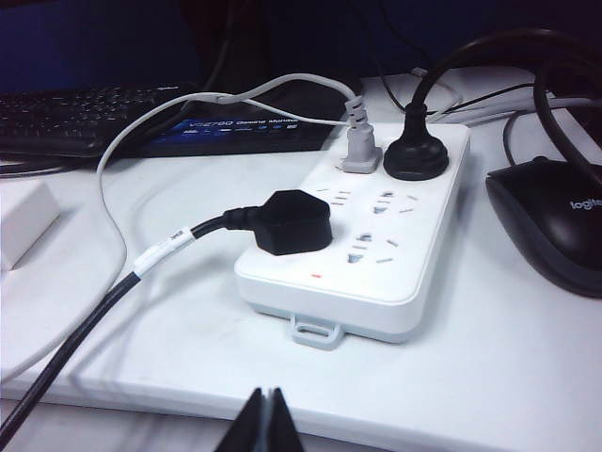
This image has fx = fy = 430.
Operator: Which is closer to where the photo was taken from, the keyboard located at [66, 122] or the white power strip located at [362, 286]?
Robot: white power strip
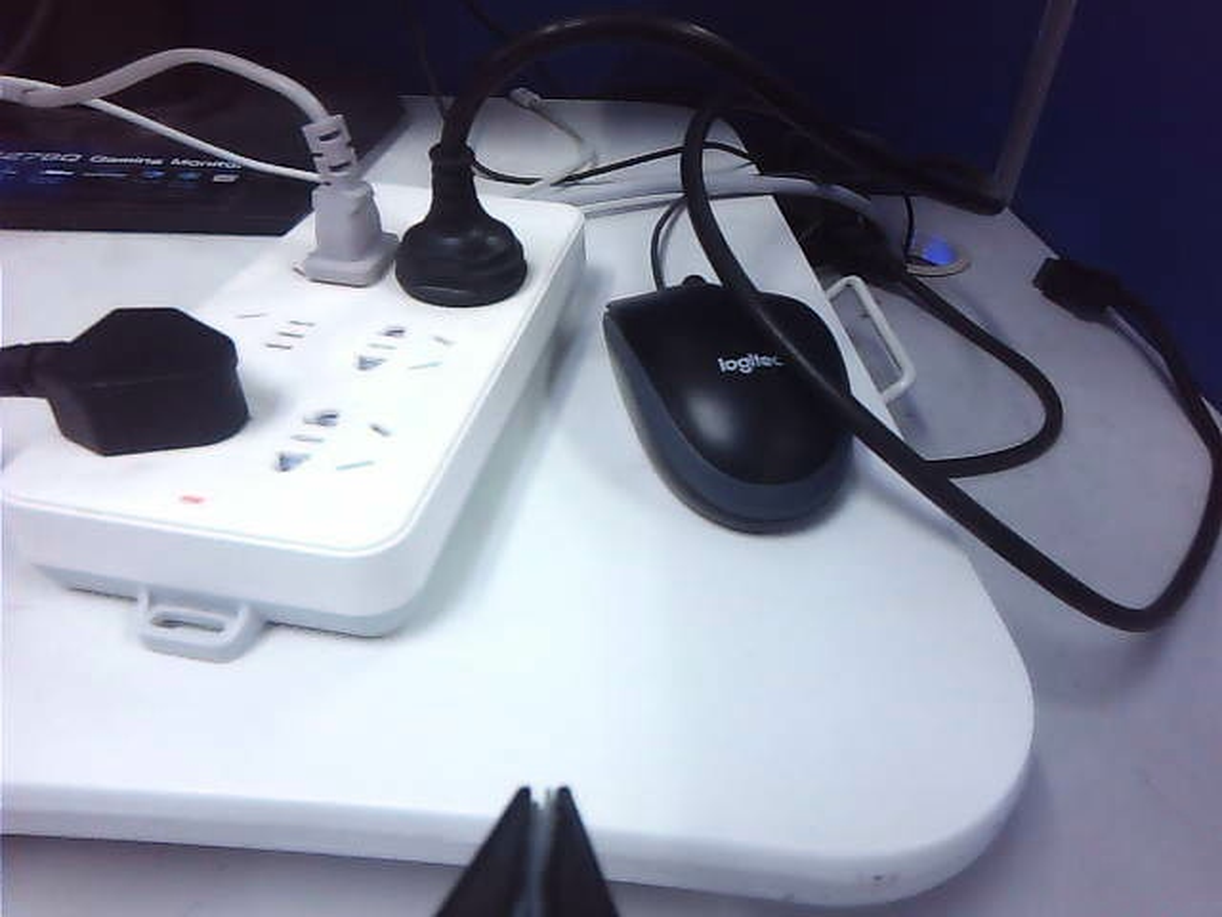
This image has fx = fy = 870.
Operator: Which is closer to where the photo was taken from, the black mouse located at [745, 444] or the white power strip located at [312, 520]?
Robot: white power strip
